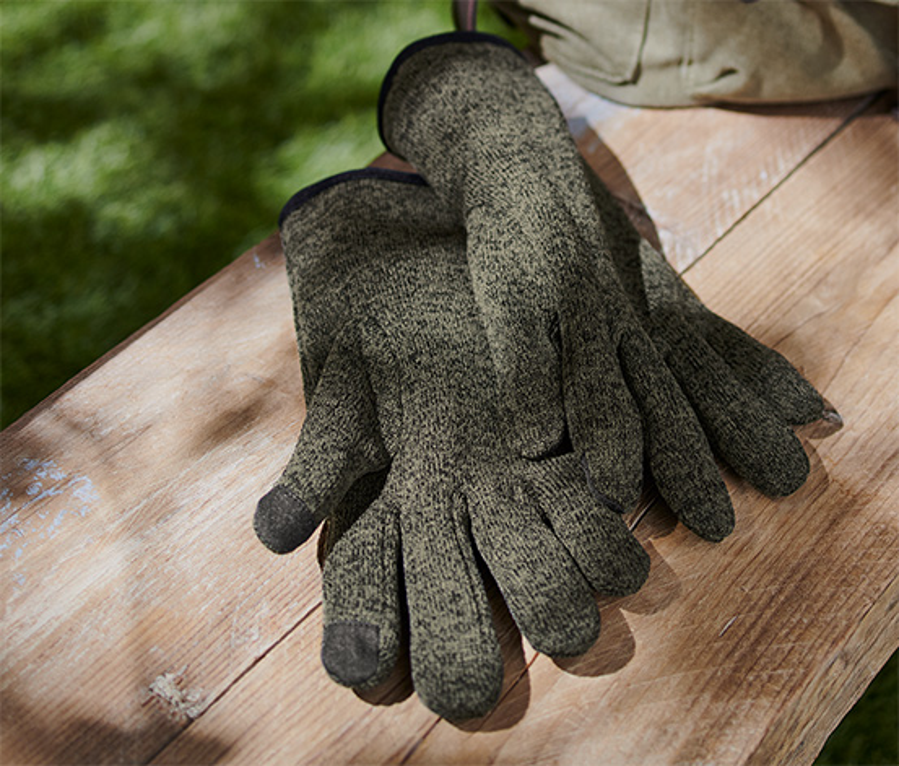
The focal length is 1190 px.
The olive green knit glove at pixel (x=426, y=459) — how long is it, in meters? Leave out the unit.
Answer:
0.226
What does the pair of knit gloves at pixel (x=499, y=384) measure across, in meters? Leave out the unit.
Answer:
0.212
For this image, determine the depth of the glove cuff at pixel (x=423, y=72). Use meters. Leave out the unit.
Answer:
0.585
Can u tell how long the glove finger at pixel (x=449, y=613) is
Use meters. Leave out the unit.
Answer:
0.088
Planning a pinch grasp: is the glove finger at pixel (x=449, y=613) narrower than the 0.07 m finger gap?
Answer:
yes
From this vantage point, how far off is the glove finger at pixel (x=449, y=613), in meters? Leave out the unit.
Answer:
0.465
